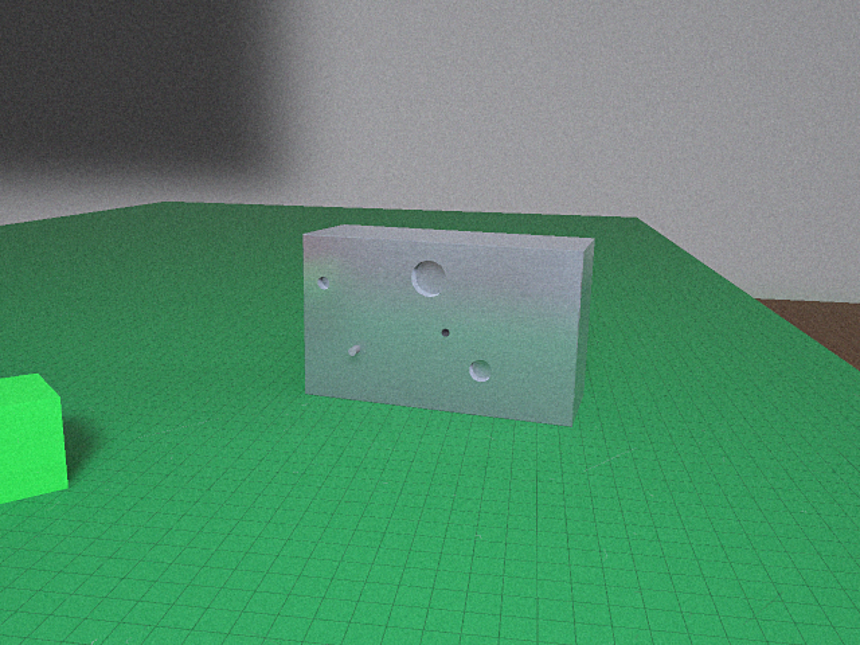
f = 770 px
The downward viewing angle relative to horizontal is 13°.
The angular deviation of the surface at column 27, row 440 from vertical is 0°.
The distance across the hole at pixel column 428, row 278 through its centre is 0.02 m.
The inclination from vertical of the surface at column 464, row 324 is 0°.
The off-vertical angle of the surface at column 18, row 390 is 90°.
